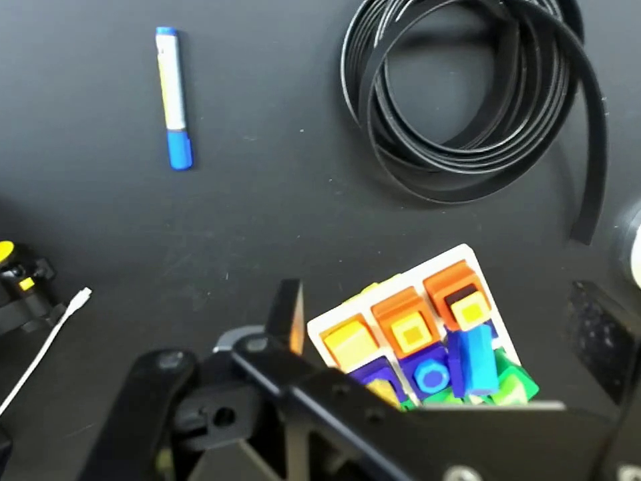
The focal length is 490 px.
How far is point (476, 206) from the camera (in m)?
0.557
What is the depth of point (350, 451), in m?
0.080
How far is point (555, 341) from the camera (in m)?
0.646
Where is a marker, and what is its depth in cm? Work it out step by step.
Position in the image: (165, 34)
Opposite edges: (165, 27), (182, 169)
Span in the image = √((182 - 165)² + (169 - 27)²) = 143 px
True span ≈ 12.8 cm
Distance from the camera = focal length · true span / span in the image = 490 · 12.8 / 143 = 43.9 cm
